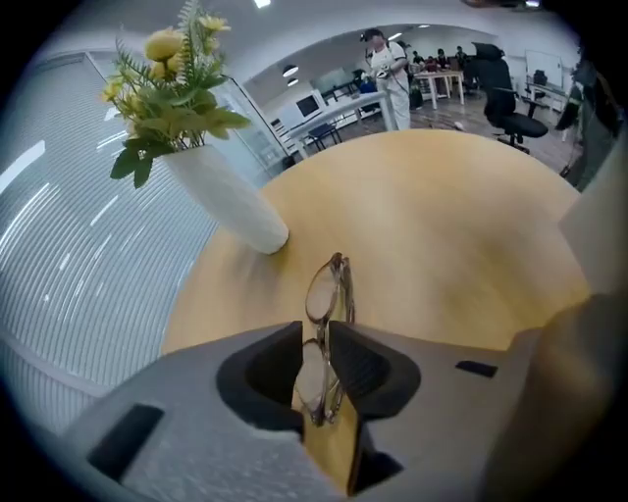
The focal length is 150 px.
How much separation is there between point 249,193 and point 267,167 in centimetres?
201.7

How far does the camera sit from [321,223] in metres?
0.232

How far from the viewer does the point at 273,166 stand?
2.047m

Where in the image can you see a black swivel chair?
[505, 83]

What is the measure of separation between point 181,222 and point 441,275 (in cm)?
93.0

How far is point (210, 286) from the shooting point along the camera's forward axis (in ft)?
1.001

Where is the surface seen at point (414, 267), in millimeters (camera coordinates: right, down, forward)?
(96, 17, 126)

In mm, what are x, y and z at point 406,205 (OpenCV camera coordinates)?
(119, -57, 169)

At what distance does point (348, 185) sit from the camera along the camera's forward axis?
9.98 inches

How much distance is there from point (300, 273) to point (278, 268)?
0.047 metres

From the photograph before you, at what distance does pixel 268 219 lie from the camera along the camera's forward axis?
8.74 inches

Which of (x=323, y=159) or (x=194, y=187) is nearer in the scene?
(x=194, y=187)

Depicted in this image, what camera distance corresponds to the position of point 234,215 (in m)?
0.191

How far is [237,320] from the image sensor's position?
0.203 meters

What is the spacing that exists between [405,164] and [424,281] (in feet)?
0.694

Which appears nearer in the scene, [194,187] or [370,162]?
[194,187]

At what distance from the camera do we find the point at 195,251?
2.051 ft

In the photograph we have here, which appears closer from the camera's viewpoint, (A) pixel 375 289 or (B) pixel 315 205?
(A) pixel 375 289
